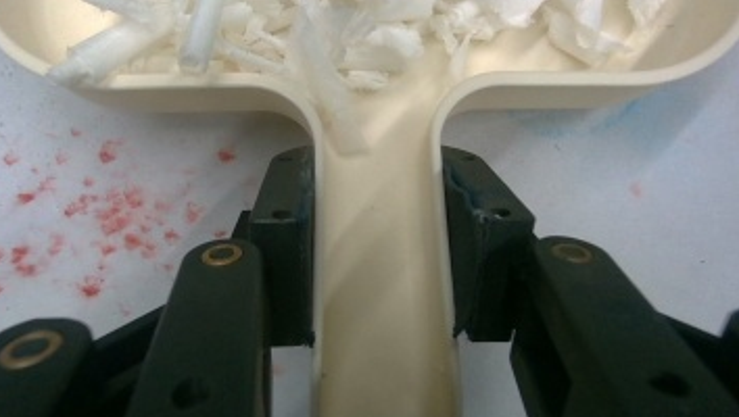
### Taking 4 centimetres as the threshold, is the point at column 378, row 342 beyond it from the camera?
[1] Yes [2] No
1

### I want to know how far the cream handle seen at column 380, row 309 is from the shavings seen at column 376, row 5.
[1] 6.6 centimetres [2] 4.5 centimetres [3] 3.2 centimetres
1

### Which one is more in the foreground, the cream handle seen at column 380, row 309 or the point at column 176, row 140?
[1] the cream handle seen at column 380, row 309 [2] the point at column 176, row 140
1

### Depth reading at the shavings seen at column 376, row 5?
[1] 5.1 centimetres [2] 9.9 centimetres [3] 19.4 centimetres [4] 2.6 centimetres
2

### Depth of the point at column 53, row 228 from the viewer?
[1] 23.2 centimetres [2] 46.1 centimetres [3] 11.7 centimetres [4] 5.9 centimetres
3

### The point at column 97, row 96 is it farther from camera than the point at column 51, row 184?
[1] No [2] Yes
1

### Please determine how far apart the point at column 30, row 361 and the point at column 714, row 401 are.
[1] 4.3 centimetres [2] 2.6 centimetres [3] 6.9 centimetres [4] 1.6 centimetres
3

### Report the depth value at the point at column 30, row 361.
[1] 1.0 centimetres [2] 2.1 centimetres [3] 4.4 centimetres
3

